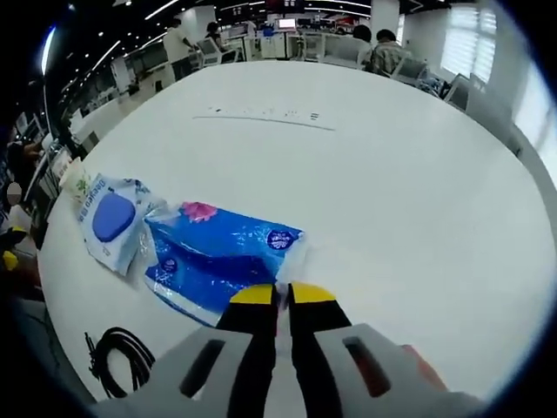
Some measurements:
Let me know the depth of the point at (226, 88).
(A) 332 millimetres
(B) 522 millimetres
(B) 522 millimetres
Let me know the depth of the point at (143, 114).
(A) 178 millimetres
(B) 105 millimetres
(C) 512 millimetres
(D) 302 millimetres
(C) 512 millimetres
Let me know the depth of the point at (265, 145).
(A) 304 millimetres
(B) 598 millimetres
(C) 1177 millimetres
(A) 304 millimetres
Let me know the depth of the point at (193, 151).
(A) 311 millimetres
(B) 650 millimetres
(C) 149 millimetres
(A) 311 millimetres
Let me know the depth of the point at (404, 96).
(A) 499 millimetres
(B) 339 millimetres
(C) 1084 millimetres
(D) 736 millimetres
(A) 499 millimetres
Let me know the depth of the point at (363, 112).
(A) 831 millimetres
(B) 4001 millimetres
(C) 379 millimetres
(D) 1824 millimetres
(C) 379 millimetres
